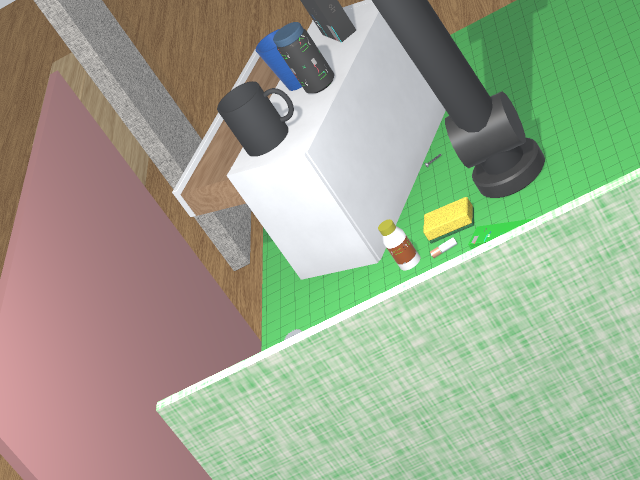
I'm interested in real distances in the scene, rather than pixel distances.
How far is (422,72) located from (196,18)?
3.485 metres

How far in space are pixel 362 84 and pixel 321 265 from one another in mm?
349

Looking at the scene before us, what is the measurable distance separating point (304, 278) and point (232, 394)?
68.0cm

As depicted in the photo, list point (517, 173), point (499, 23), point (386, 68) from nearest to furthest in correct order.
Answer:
point (517, 173) < point (386, 68) < point (499, 23)

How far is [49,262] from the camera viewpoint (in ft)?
10.610

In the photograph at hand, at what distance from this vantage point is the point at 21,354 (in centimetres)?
295.7

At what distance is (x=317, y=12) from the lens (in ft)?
10.739

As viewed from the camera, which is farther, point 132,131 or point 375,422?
point 132,131

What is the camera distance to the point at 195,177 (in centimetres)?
325.4

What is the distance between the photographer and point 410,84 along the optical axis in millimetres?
3346

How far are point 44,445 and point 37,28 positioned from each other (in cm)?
457.7

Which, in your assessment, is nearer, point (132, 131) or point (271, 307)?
point (271, 307)

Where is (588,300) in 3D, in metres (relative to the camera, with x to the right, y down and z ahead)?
(0.394, 0.089, 2.498)

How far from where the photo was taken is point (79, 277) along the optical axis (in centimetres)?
332.9

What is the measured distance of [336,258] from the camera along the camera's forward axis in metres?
3.164

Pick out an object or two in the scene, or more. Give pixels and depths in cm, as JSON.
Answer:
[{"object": "jar", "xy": [303, 58], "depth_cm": 312.5}, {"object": "bottle", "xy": [398, 245], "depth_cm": 303.6}]

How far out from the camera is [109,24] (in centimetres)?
454.7

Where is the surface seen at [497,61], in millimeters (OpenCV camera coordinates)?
(363, -365, 3481)
